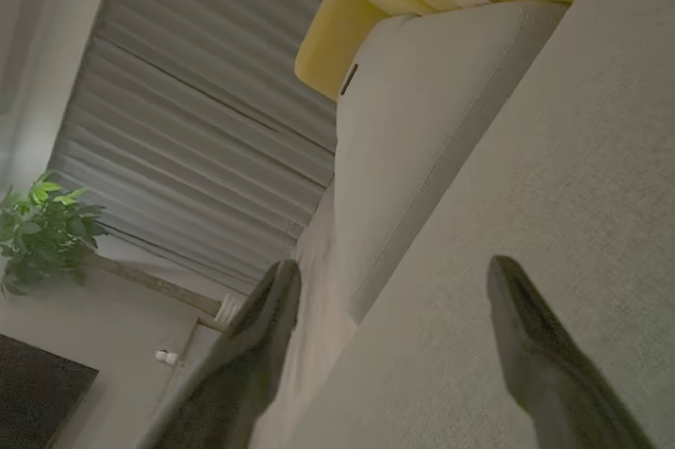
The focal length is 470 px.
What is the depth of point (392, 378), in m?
0.35
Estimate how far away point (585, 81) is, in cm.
30.9
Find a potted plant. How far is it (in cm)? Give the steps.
Location: (41, 232)
Edges: (15, 294), (66, 189)
Size in the image = sqrt((66 - 15)^2 + (294 - 189)^2) = 117 px
True size ≈ 77.1 cm
Distance = focal length * true size / size in the image = 470 * 77.1 / 117 = 309.7 cm
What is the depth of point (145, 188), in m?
3.83
